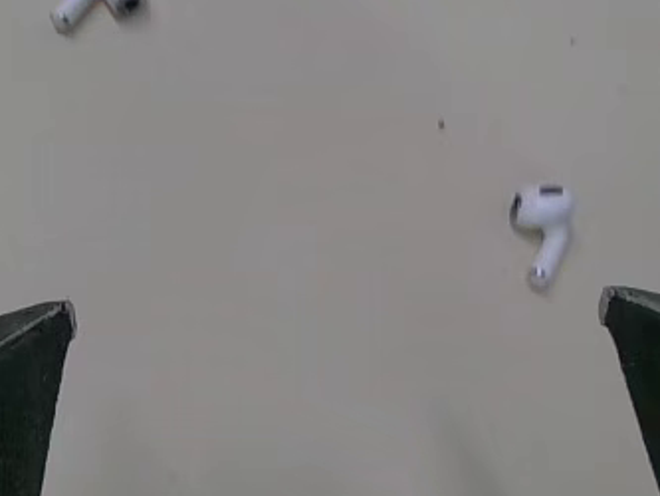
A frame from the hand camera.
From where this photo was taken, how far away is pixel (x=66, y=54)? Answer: around 220 mm
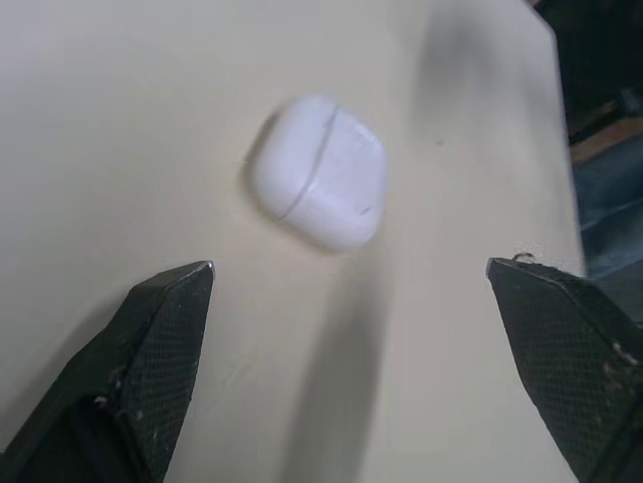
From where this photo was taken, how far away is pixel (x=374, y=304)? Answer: around 140 mm
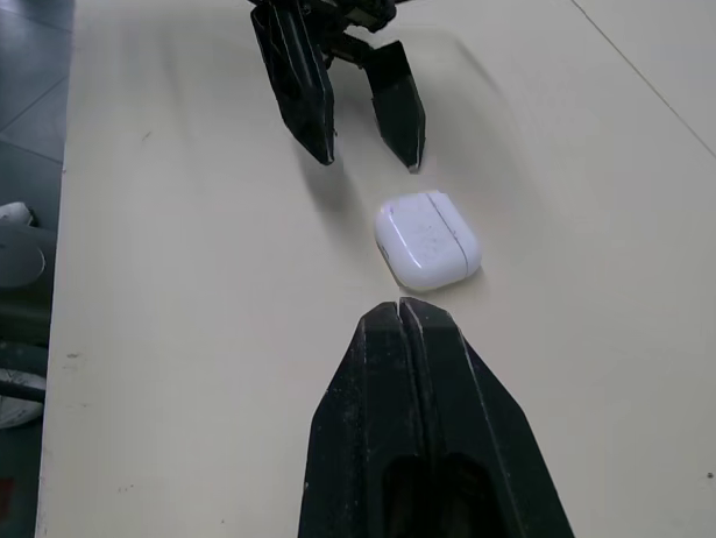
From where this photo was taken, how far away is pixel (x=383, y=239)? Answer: around 219 mm
